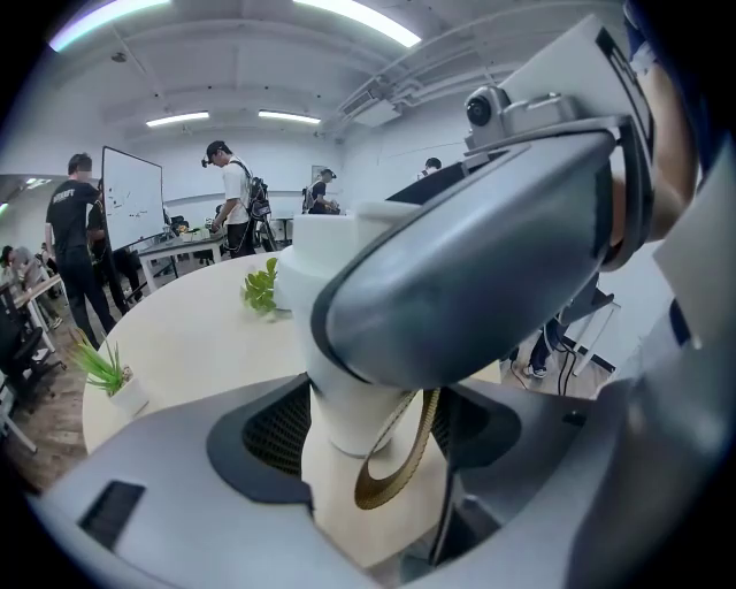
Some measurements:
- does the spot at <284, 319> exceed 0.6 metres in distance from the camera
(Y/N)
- N
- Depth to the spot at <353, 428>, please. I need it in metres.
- 0.089 metres
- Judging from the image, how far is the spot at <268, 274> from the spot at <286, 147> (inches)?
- 190.6 inches
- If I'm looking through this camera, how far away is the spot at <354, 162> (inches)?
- 153.4 inches
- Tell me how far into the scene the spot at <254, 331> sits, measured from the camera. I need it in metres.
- 0.271 metres
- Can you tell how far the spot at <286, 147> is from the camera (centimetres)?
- 328.2 centimetres
